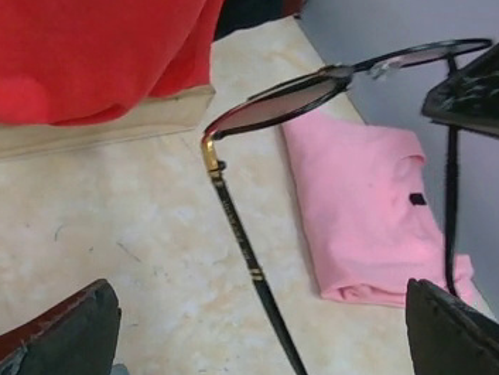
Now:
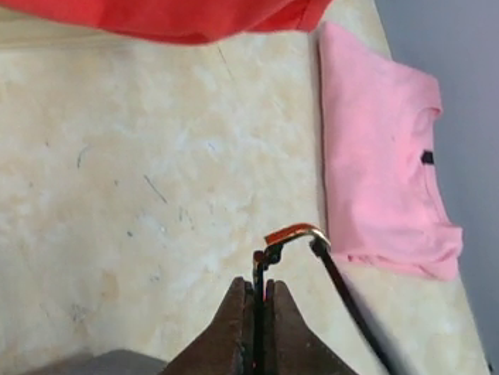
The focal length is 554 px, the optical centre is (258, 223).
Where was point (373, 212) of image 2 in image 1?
[357, 249]
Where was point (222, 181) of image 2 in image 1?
[195, 241]
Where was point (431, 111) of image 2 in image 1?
[413, 158]
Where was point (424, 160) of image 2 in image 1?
[414, 201]
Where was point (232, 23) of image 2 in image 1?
[135, 89]
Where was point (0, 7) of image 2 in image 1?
out of view
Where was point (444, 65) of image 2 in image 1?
[420, 120]
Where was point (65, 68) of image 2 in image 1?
[42, 169]
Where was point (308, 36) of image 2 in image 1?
hidden
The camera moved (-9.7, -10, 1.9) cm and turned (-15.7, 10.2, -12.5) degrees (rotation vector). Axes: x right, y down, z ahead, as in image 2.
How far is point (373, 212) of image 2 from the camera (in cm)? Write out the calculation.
In image 1: (357, 249)
Lens distortion: small
Corrected for the turn = (357, 249) rotated by (15.7, -10.2, 12.5) degrees = (267, 107)
Shift in x = 267 - 373 = -106 px
Pixels from centre = 267 - 258 = 9 px
Depth = (focal length * move right - pixels from centre * move ahead) / shift = (554 * (-9.7) - 9 * 1.9) / (-106) = (-5373.8 - 17.1) / (-106) = -5390.9 / (-106) = 50.9 cm
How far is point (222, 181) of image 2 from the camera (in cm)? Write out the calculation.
In image 1: (195, 241)
Lens distortion: small
Corrected for the turn = (195, 241) rotated by (15.7, -10.2, 12.5) degrees = (103, 58)
Shift in y = 58 - 181 = -123 px
Pixels from centre = 58 - 223 = -165 px
Depth = (focal length * move down - pixels from centre * move ahead) / shift = (554 * (-10) - (-165) * 1.9) / (-123) = (-5540 - (-313.5)) / (-123) = -5226.5 / (-123) = 42.5 cm
